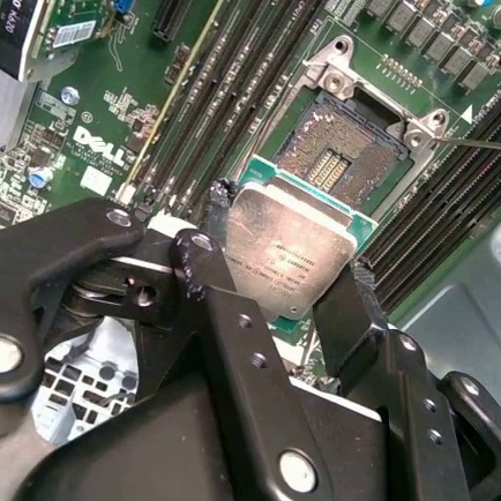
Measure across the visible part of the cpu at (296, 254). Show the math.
True size ≈ 3.8 cm
Opposite edges: (228, 215), (335, 277)
Size in pixels = √((335 − 228)² + (277 − 215)²) = 124 px
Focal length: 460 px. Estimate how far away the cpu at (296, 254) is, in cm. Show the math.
Distance = focal length × true size ÷ size in pixels = 460 × 3.8 ÷ 124 = 14.1 cm
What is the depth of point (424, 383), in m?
0.10
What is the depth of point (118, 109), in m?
0.21
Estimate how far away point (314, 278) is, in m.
0.14
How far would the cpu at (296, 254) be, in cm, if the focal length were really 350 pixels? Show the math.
Distance = focal length × true size ÷ size in pixels = 350 × 3.8 ÷ 124 = 10.7 cm
